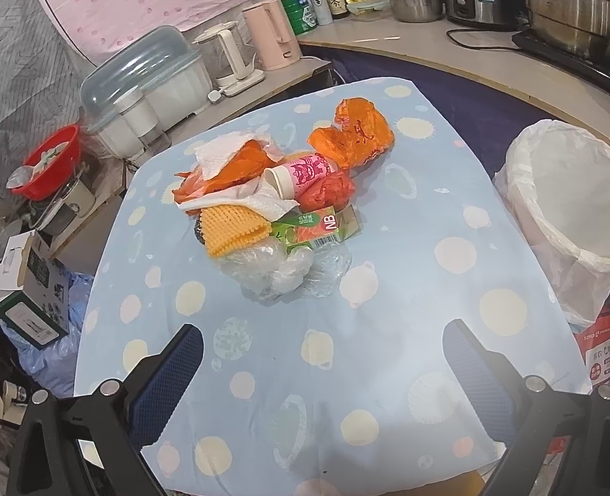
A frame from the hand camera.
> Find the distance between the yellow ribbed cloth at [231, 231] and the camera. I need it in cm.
Roughly 28.2cm
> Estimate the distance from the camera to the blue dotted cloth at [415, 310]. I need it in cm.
Roughly 27.1cm
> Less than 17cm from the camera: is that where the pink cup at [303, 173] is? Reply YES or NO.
NO
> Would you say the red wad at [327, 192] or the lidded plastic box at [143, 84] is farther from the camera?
The lidded plastic box
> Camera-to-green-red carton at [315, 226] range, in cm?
Roughly 32.9cm
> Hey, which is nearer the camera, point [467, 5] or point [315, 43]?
Point [467, 5]
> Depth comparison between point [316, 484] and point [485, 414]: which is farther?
Point [316, 484]
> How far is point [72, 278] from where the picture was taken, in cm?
Roughly 76.0cm
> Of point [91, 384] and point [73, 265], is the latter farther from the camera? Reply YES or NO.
YES
